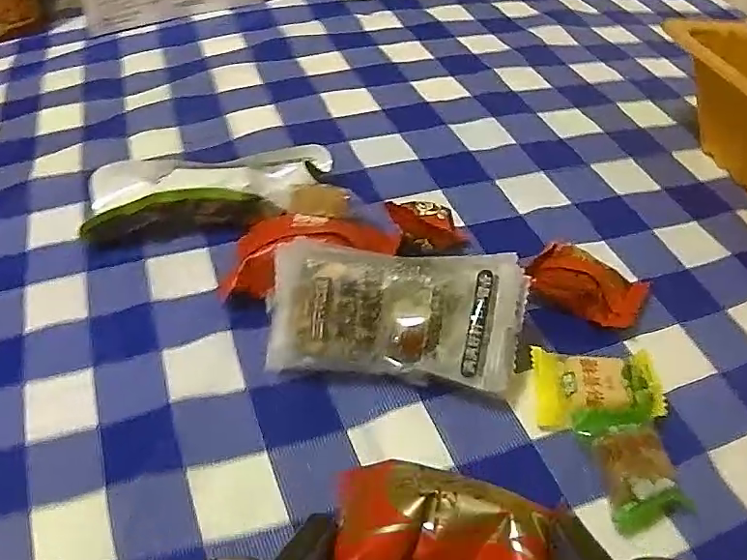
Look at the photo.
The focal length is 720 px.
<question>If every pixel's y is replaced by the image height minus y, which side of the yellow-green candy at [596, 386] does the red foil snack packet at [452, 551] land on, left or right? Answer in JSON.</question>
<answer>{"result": "left"}</answer>
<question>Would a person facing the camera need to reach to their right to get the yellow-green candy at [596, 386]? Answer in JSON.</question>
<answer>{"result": "no"}</answer>
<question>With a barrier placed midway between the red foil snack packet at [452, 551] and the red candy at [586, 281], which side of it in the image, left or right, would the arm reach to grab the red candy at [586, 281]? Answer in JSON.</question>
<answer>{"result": "right"}</answer>
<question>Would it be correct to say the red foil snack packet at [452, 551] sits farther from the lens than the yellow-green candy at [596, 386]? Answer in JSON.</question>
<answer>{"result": "no"}</answer>
